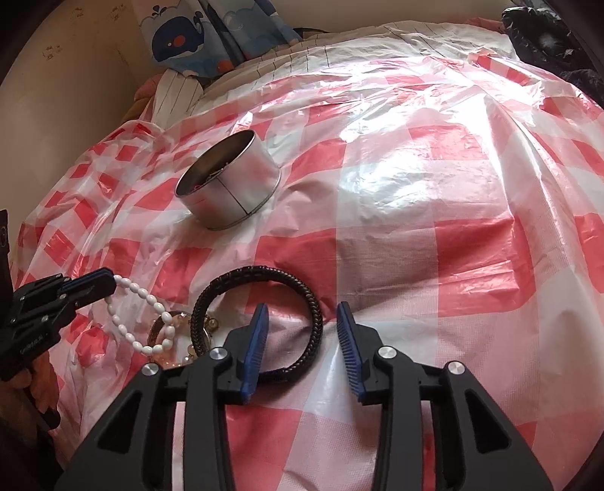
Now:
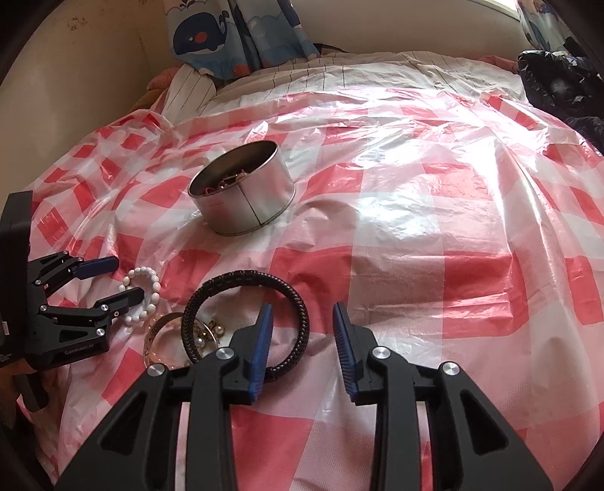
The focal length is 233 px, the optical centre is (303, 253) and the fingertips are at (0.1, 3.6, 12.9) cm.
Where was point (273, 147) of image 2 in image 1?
[250, 137]
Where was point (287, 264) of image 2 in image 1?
[272, 252]
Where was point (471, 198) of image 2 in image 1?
[463, 159]
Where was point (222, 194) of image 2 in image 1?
[204, 190]
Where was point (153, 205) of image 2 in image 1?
[147, 210]
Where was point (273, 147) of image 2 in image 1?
[251, 136]
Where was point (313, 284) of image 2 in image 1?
[299, 271]
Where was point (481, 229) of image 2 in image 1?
[476, 191]
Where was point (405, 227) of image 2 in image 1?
[390, 199]
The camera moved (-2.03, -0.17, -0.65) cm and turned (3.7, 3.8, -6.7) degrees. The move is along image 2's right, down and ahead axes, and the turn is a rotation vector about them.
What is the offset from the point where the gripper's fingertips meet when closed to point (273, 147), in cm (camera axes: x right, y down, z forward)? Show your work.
In image 1: (250, 137)
Lens distortion: significant, but it mostly cancels in the depth
With the camera's turn undone = (250, 137) rotated by (-3.7, -3.8, 6.7) degrees = (248, 147)
Disparity in x = 248 - 273 = -25 px
Pixels from centre = 248 - 303 = -55 px
Depth = (focal length * move right - pixels from centre * move ahead) / disparity = (233 * (-2.03) - (-55) * (-0.65)) / (-25) = (-472.99 - 35.75) / (-25) = -508.74 / (-25) = 20.3 cm
Right of the camera ~ -2.9 cm
Down from the camera ~ -10.0 cm
From the fingertips = (right, down, depth) - fingertips = (-2.9, -10.0, 20.3) - (0.1, 3.6, 12.9) = (-3.0, -13.6, 7.4) cm
Between the fingers? no
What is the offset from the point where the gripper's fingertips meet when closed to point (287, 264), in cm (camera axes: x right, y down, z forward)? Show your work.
In image 1: (272, 252)
Lens distortion: small
With the camera's turn undone = (272, 252) rotated by (-3.7, -3.8, 6.7) degrees = (256, 263)
Disparity in x = 256 - 287 = -31 px
Pixels from centre = 256 - 303 = -47 px
Depth = (focal length * move right - pixels from centre * move ahead) / disparity = (233 * (-2.03) - (-47) * (-0.65)) / (-31) = (-472.99 - 30.55) / (-31) = -503.54 / (-31) = 16.2 cm
Right of the camera = (x - centre x) * depth / focal length = (287 - 303) * 16.2 / 233 = -1.1 cm
Down from the camera = (y - centre y) * depth / focal length = (264 - 253) * 16.2 / 233 = 0.8 cm
From the fingertips = (right, down, depth) - fingertips = (-1.1, 0.8, 16.2) - (0.1, 3.6, 12.9) = (-1.2, -2.8, 3.3) cm
Between the fingers? no
